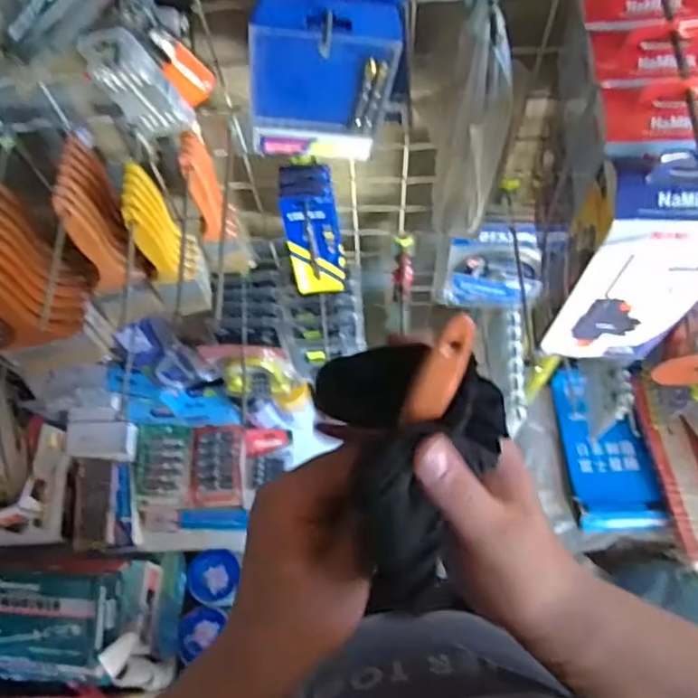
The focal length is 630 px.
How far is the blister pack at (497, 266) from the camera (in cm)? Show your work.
Endpoints: (448, 264), (541, 264)
True size: about 10.4 cm
Size in pixels = 541 - 448 = 93 px
Depth = focal length * true size / size in pixels = 630 * 10.4 / 93 = 70.5 cm
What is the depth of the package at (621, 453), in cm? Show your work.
Endpoints: (576, 365), (618, 531)
True size: about 28.9 cm
Size in pixels = sqrt((618 - 576)^2 + (531 - 365)^2) = 171 px
Depth = focal length * true size / size in pixels = 630 * 28.9 / 171 = 106.5 cm
